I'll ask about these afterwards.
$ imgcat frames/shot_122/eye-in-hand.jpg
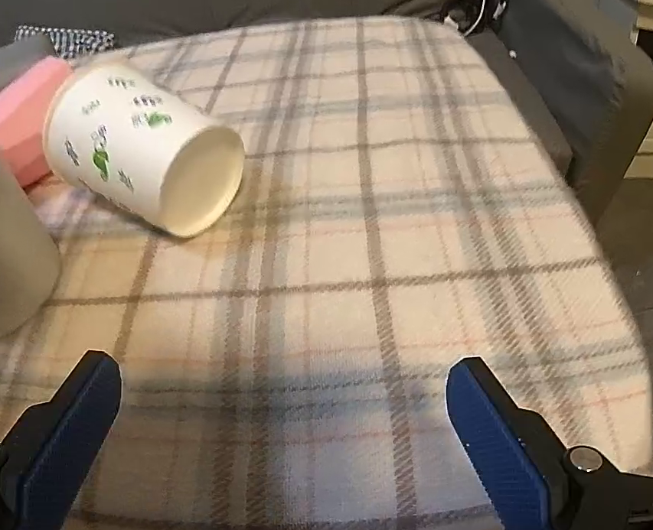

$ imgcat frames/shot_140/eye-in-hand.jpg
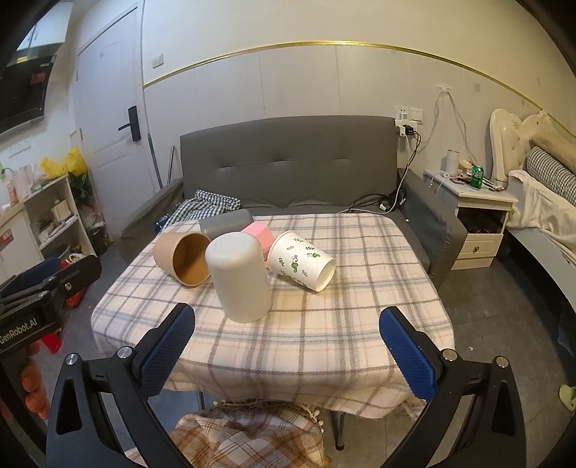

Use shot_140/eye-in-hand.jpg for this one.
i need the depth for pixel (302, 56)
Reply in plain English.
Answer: I'd say 0.838 metres.
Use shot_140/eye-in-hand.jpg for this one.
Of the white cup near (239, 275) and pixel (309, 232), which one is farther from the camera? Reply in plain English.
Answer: Pixel (309, 232) is the more distant one.
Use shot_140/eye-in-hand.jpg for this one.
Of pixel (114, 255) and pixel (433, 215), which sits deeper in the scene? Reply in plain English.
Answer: Pixel (114, 255) is the farther one.
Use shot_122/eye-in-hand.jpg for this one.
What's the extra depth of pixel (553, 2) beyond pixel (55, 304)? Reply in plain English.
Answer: Pixel (553, 2) is 0.415 metres farther back.
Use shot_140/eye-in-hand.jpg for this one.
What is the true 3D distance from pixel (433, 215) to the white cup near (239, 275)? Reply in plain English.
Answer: That's roughly 0.733 metres.
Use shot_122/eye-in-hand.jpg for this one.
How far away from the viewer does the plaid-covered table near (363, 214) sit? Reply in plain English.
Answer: I'd estimate 0.213 metres.
